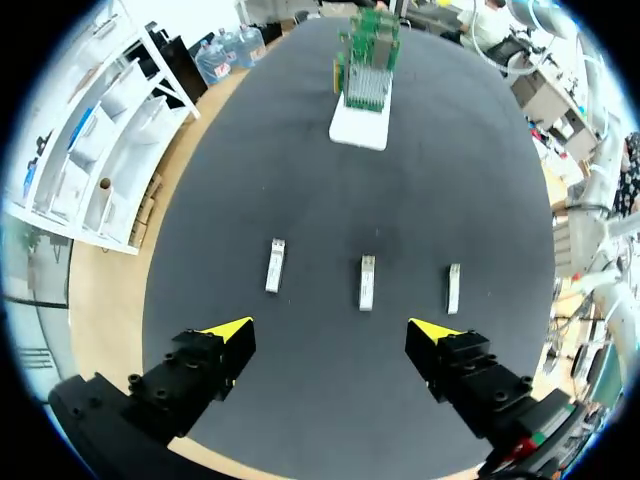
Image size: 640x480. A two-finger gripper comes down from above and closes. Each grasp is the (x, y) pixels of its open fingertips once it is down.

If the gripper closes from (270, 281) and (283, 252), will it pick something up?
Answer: No

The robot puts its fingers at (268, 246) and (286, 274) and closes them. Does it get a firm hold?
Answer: No

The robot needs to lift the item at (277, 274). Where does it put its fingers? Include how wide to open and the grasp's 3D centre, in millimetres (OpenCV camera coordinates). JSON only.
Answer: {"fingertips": [[261, 264], [292, 269]], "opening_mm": 37, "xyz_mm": [-60, 25, 231]}

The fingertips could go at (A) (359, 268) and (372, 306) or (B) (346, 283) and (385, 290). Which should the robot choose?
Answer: B

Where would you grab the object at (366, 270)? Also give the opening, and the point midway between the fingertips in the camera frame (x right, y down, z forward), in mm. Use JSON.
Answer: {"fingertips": [[341, 281], [391, 284]], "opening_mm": 56, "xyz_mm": [40, 42, 226]}

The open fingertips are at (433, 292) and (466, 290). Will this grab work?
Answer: Yes

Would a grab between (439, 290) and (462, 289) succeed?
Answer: Yes

